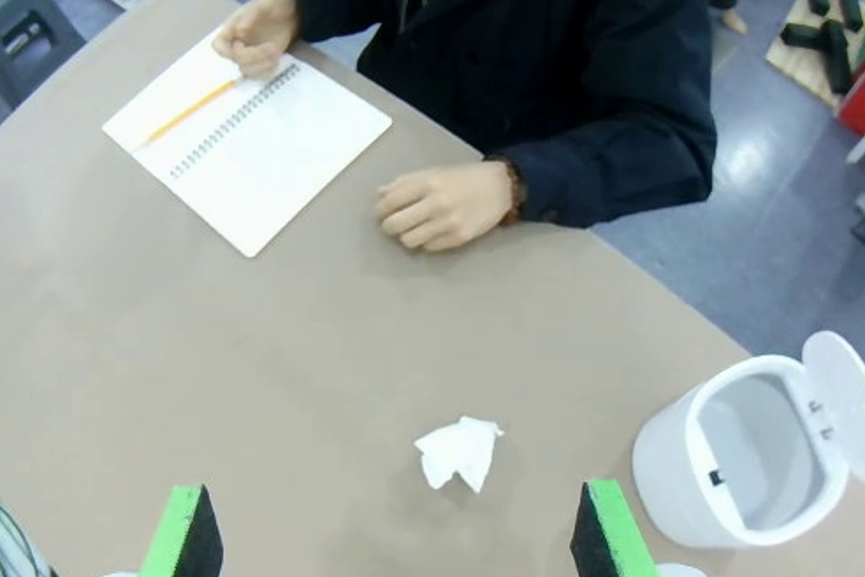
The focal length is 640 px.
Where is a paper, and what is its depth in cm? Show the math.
Location: (459, 452)
Edges: (415, 448), (493, 457)
Span in pixels = √((493 − 415)² + (457 − 448)²) = 79 px
True span ≈ 6.9 cm
Distance from the camera = focal length × true span / span in pixels = 640 × 6.9 / 79 = 55.9 cm
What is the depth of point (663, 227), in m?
1.645
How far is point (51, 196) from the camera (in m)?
0.622
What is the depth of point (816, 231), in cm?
166.9
